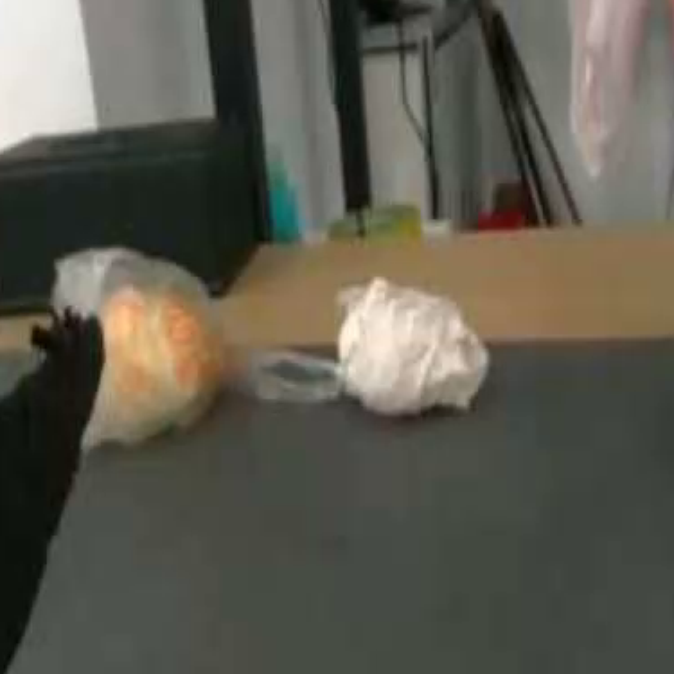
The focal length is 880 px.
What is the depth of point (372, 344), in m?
0.48
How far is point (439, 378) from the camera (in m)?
0.47
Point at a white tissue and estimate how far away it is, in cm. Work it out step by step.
Location: (412, 354)
Endpoints: (338, 346), (482, 346)
Apparent size = 482 - 338 = 144 px
Real size ≈ 8.0 cm
Depth = focal length × real size / apparent size = 880 × 8.0 / 144 = 48.9 cm
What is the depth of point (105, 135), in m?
0.76
